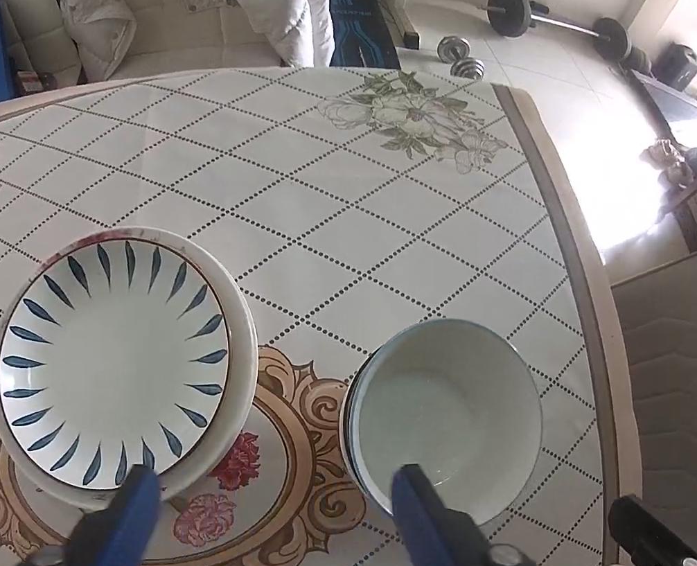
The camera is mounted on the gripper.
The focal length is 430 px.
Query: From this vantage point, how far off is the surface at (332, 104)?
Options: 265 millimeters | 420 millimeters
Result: 420 millimeters
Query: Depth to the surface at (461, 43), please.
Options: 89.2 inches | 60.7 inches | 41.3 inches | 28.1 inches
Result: 60.7 inches
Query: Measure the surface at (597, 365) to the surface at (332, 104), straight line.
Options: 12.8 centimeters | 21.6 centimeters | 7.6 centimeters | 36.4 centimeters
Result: 36.4 centimeters
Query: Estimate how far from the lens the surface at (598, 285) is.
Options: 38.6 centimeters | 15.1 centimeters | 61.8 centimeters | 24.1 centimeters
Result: 38.6 centimeters
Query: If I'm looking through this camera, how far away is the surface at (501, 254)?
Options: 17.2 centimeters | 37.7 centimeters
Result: 37.7 centimeters
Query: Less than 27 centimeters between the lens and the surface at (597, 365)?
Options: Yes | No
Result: No
